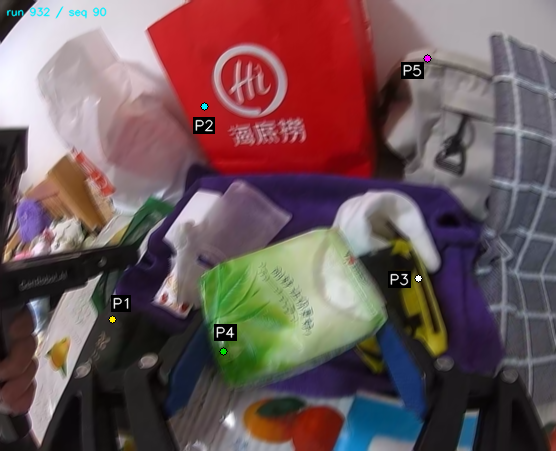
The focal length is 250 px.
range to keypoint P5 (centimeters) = 16.1
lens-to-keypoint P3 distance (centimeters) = 16.9
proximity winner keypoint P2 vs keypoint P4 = keypoint P4
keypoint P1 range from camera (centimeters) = 18.5
